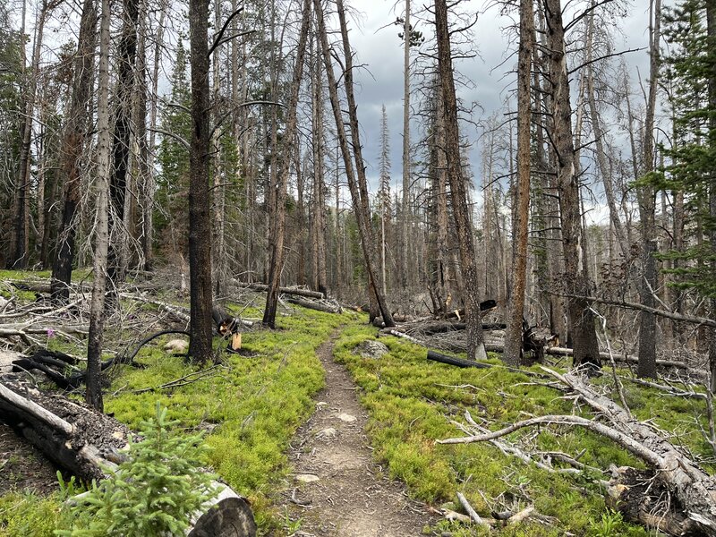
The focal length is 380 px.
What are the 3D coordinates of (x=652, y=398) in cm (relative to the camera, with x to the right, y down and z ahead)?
(576, 254, 750)

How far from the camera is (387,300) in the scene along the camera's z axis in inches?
881

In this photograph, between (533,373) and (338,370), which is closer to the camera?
(533,373)

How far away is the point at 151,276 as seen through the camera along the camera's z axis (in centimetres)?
1680

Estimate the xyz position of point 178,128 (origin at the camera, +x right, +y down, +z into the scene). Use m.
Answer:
(-8.28, -6.46, 17.70)

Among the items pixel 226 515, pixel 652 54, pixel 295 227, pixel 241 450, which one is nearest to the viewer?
pixel 226 515

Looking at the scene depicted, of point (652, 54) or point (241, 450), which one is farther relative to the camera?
point (652, 54)

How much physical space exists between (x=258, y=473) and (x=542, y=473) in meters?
3.32

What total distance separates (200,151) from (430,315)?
11576 mm

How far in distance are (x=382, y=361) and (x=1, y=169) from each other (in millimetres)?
16832

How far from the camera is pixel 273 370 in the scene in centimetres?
778

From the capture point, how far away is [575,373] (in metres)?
7.47

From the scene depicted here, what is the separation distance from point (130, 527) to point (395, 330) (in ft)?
35.3

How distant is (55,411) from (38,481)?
67 cm

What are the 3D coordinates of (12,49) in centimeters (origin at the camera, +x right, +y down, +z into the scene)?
(-1663, -1055, 1850)

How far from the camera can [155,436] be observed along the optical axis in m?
2.93

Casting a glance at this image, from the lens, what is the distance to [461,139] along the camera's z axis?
2431 cm

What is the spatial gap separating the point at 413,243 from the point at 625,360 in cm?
2798

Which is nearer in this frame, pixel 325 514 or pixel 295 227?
pixel 325 514

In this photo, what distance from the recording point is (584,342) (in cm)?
872

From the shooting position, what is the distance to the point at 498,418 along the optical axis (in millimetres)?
6160

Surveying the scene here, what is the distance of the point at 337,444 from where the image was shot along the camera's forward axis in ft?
18.0

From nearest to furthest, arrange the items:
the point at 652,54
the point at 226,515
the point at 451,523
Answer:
1. the point at 226,515
2. the point at 451,523
3. the point at 652,54
